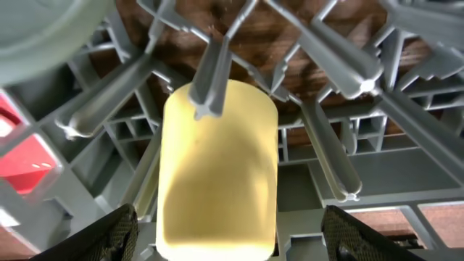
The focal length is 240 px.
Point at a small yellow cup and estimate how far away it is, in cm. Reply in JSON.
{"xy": [217, 180], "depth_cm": 10.7}
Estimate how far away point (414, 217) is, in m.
0.141
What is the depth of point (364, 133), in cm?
17.5
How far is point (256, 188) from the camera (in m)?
0.111
